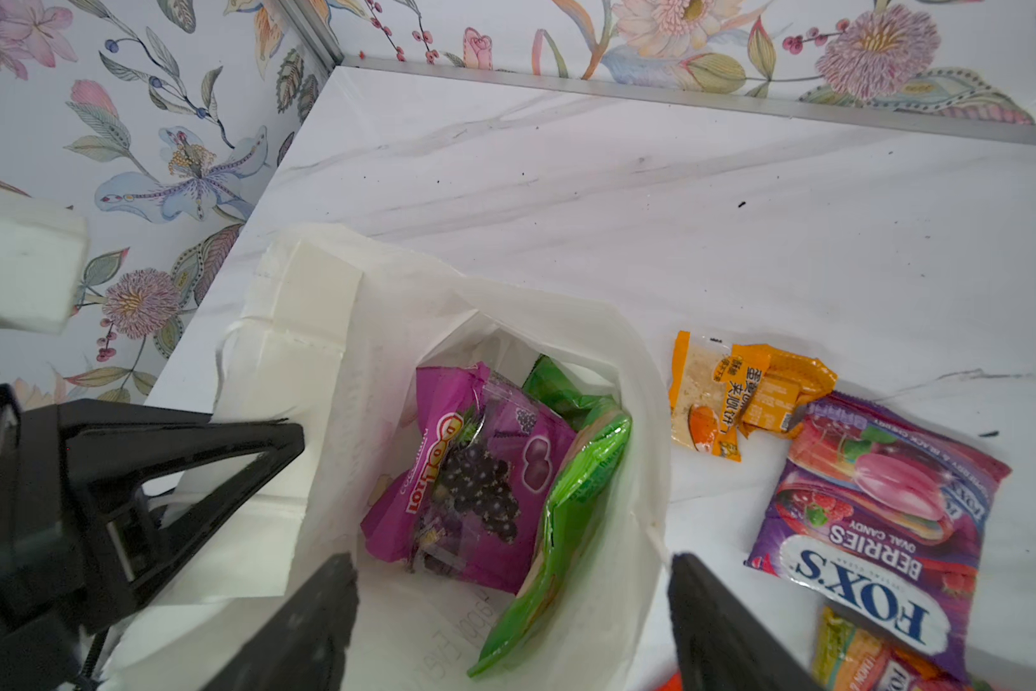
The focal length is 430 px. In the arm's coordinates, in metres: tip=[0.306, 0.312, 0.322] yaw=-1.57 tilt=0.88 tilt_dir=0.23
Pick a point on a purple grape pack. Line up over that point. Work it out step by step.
Purple grape pack: pixel (481, 475)
Going straight down, the gripper lands at: (595, 530)
Gap right in the picture ≈ -0.054 m
Gap up in the picture ≈ 0.033 m
Picture right, in the arm's axes = (cos(yaw), sin(yaw)) = (cos(-1.57), sin(-1.57)) = (0.001, -1.000)
Picture up, in the arm's axes = (-sin(yaw), cos(yaw)) = (1.000, 0.001)
Move = gap right × picture right + gap up × picture up = -0.054 × (0.001, -1.000) + 0.033 × (1.000, 0.001) = (0.033, 0.054) m
New position = tip + move = (0.306, 0.312) + (0.033, 0.054) = (0.339, 0.366) m
Distance to move = √(0.033² + 0.054²) = 0.063 m
Lined up before moving (within 0.02 m)? 0.063 ≥ 0.02, so no
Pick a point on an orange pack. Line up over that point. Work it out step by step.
Orange pack: pixel (744, 389)
Going straight down, the gripper lands at: (595, 530)
Gap right in the picture ≈ 0.133 m
Gap up in the picture ≈ 0.102 m
Picture right, in the arm's axes = (cos(yaw), sin(yaw)) = (cos(-1.57), sin(-1.57)) = (0.001, -1.000)
Picture up, in the arm's axes = (-sin(yaw), cos(yaw)) = (1.000, 0.001)
Move = gap right × picture right + gap up × picture up = 0.133 × (0.001, -1.000) + 0.102 × (1.000, 0.001) = (0.102, -0.133) m
New position = tip + move = (0.306, 0.312) + (0.102, -0.133) = (0.408, 0.179) m
Distance to move = √(0.102² + (-0.133)²) = 0.168 m
Lined up before moving (within 0.02 m)? 0.168 ≥ 0.02, so no
